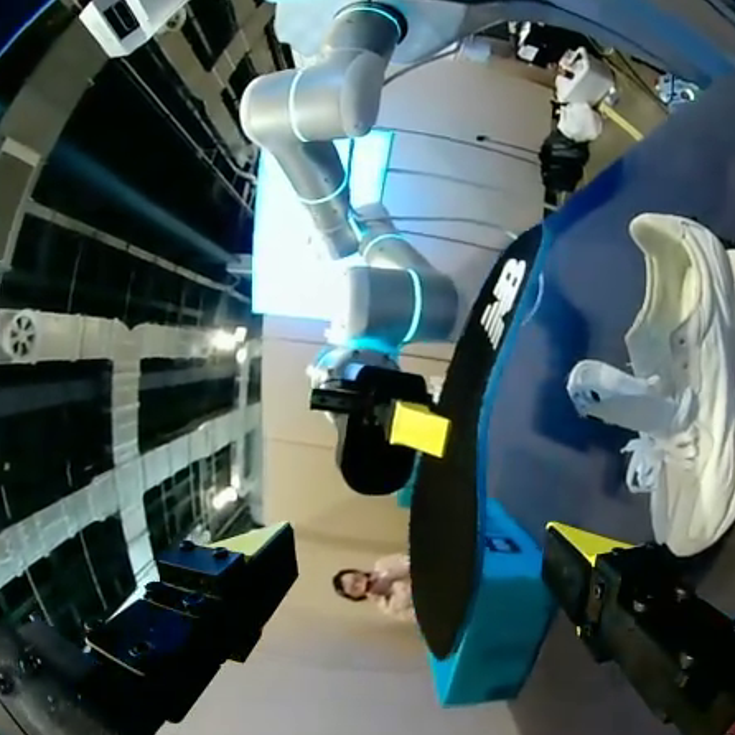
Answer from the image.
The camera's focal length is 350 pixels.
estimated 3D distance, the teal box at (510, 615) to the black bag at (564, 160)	96.8 inches
